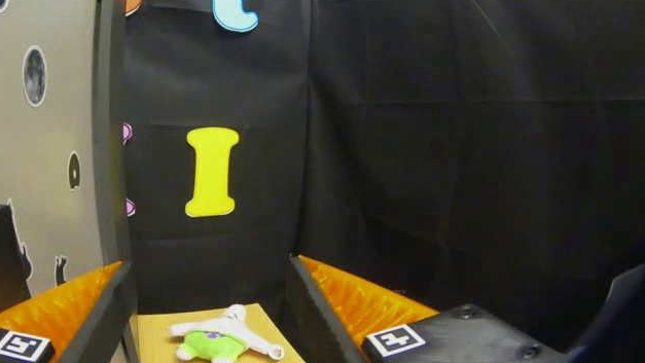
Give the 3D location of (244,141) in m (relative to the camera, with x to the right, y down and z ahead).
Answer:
(-0.244, -0.142, 1.007)

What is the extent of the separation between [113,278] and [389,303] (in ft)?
0.38

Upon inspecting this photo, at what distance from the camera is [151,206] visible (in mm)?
864

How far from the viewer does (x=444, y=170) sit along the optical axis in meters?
0.77

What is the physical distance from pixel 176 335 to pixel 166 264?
0.35 m

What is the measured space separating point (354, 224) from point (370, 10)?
0.72 meters

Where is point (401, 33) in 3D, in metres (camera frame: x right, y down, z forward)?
(0.242, -0.421, 0.795)

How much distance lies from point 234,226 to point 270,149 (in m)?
0.31

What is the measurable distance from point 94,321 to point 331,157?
3.371ft

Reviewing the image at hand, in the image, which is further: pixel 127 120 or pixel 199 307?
pixel 199 307

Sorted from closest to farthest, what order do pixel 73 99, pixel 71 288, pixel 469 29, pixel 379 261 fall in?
pixel 71 288 → pixel 73 99 → pixel 469 29 → pixel 379 261

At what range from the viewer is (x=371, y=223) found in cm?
98.0

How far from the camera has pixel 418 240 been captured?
0.85 m

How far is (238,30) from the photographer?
889 mm

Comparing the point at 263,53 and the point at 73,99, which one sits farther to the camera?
the point at 263,53

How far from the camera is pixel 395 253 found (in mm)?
912

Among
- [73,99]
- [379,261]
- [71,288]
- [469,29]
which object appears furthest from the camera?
[379,261]

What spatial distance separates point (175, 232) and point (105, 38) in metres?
0.77

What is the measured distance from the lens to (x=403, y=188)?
87.6 centimetres

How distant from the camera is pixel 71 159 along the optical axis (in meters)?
0.26

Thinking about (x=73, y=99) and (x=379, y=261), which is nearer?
(x=73, y=99)

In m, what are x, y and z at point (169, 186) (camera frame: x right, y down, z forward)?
(-0.438, 0.027, 0.884)

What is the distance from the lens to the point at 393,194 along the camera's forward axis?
90.4 centimetres
